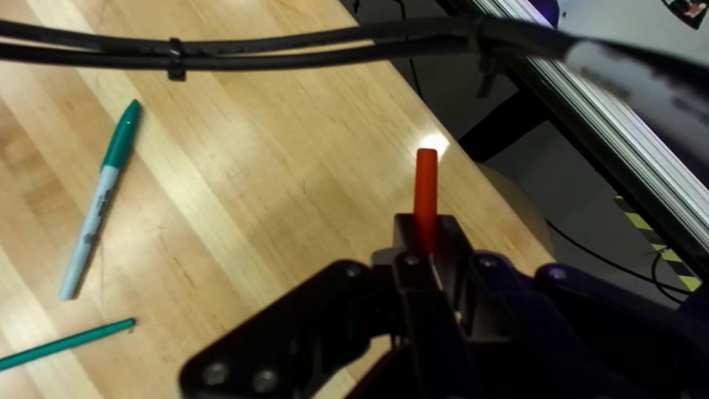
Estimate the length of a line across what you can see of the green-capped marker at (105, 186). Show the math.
Actual span ≈ 14.8 cm
Edges: (63, 300), (137, 101)
Span in the image = √((137 − 63)² + (300 − 101)²) = 212 px
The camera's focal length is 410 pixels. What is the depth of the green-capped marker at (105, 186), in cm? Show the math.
Depth = focal length × actual span / span in the image = 410 × 14.8 / 212 = 28.6 cm
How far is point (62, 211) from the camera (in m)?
0.288
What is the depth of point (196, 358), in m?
0.085
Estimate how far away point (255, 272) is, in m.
0.295
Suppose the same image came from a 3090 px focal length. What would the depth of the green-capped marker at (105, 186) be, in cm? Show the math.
Depth = focal length × actual span / span in the image = 3090 × 14.8 / 212 = 215.7 cm
